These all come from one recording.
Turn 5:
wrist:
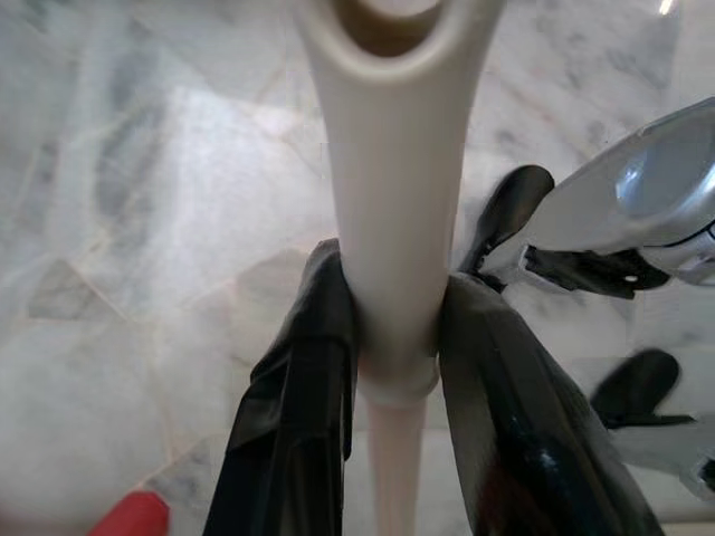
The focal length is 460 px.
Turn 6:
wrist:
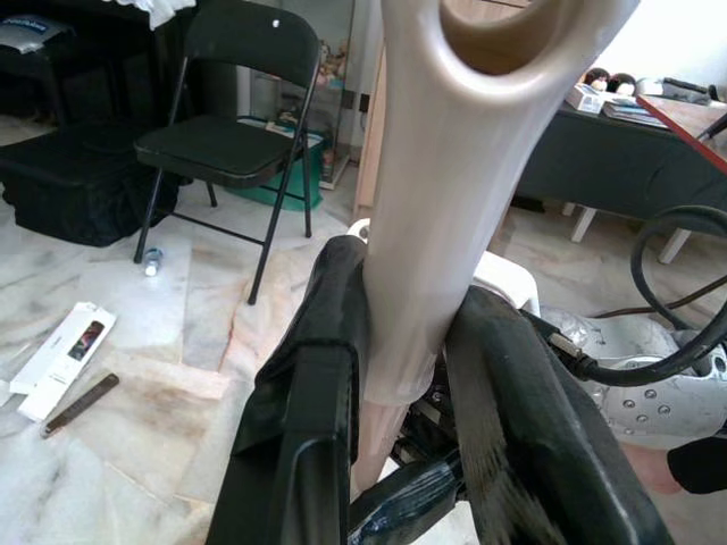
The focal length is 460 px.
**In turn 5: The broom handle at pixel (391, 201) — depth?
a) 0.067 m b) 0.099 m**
a)

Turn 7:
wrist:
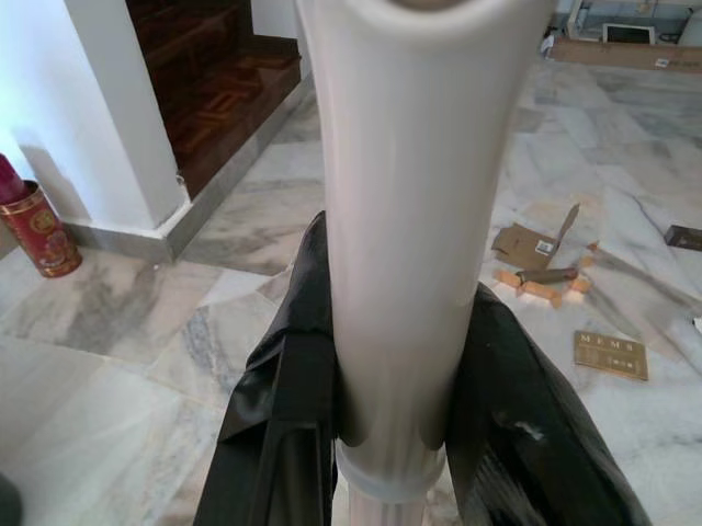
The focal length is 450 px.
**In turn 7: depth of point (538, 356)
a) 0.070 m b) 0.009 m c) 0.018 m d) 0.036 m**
a)

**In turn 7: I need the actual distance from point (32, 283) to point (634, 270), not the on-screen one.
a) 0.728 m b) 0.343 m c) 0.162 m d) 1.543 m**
d)

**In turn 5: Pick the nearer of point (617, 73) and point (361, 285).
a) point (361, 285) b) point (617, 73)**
a)

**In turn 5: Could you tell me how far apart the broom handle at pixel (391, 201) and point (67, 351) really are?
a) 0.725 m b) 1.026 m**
a)

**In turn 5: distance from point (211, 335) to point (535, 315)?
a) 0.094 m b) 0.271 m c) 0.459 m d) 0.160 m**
c)

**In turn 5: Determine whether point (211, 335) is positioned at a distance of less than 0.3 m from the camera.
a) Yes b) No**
b)

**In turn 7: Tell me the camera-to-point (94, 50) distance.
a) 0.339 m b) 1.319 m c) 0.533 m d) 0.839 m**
d)

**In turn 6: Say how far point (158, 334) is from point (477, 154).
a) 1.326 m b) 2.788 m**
a)

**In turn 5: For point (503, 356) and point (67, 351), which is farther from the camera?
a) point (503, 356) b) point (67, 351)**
b)

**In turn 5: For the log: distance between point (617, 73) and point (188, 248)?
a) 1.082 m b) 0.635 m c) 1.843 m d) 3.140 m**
b)

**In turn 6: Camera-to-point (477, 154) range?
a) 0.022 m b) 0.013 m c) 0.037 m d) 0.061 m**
d)

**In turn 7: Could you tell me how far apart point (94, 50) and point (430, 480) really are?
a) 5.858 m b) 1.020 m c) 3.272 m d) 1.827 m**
b)

